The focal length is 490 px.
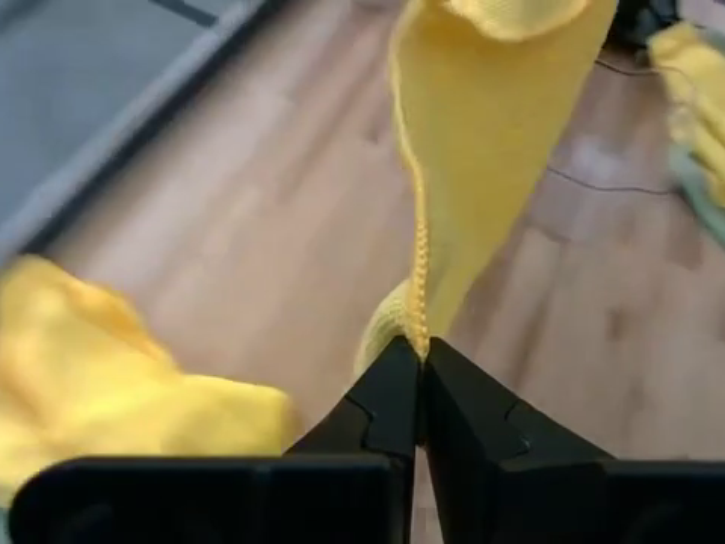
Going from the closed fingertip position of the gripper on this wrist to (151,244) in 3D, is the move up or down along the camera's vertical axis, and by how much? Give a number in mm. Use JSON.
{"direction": "up", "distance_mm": 44}

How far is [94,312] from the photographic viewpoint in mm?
374

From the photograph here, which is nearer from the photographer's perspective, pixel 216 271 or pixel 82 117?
pixel 216 271

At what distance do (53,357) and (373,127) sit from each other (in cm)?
35.7

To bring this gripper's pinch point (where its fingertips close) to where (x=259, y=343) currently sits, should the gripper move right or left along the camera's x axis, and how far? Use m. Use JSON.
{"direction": "left", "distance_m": 0.099}

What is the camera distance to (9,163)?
4.633ft

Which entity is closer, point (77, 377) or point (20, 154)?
point (77, 377)

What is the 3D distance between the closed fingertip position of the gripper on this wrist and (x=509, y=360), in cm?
34.0

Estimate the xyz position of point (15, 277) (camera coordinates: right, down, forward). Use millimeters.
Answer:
(-271, 4, 390)

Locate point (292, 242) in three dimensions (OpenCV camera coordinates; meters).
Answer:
(-0.063, -0.027, 0.450)

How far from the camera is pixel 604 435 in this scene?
1.322 feet

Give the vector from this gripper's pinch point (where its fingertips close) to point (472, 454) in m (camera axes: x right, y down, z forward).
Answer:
(0.000, 0.004, -0.044)

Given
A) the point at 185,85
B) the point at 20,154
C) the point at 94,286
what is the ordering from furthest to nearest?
the point at 20,154 → the point at 185,85 → the point at 94,286

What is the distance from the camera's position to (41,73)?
5.135 ft

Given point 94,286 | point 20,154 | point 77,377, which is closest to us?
point 77,377

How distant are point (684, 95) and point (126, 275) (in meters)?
0.639

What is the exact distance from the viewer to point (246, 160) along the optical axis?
484 mm

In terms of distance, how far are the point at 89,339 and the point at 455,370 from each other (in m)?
0.346

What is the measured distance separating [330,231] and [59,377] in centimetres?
24.0

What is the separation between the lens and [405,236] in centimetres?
46.6

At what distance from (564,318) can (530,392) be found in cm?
8.2

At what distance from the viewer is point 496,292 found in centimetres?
45.2

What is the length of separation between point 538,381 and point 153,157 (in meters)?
0.410

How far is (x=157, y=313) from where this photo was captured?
407mm

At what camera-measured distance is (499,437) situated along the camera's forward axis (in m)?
0.062

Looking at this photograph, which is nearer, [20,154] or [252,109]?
[252,109]

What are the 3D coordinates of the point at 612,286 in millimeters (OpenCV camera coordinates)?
(245, 14, 468)
